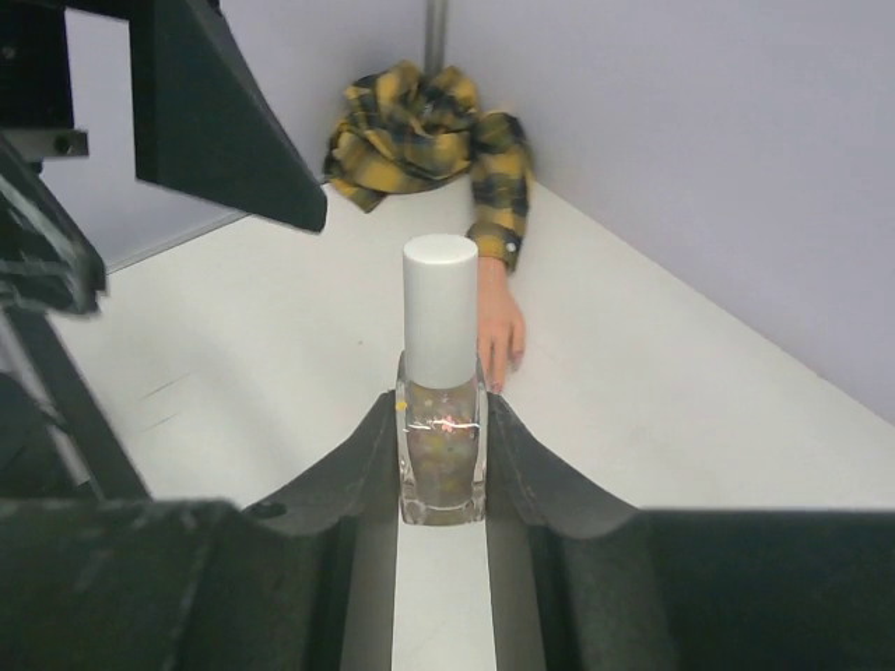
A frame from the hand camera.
Q1. Next: overall length of the white cap at 439,262. Answer in cm. Roughly is fine.
A1. 3

Q2. Please tell me the depth of the white cap at 439,262 as seen from the camera. Answer in cm. Roughly is fine.
A2. 11

